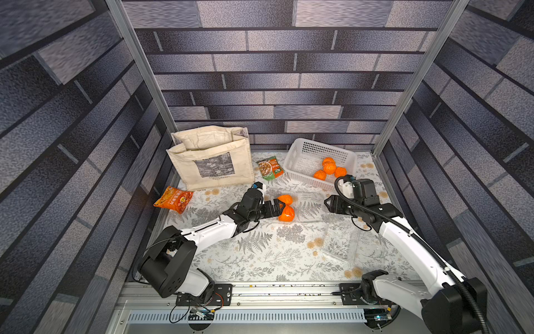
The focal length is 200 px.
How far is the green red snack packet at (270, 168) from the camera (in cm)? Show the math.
Physical span ≈ 13.1 cm
Opposite edges: (265, 158), (275, 178)
Span in the image = sqrt((275 - 265)^2 + (178 - 158)^2) = 22 px
Depth = focal length * physical span / span in the image = 200 * 13.1 / 22 = 119.1 cm
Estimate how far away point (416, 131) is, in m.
0.938
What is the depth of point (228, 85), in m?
0.958
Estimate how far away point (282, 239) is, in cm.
89.7
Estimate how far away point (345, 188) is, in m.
0.749
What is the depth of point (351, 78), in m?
0.942
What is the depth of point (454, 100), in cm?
74.0
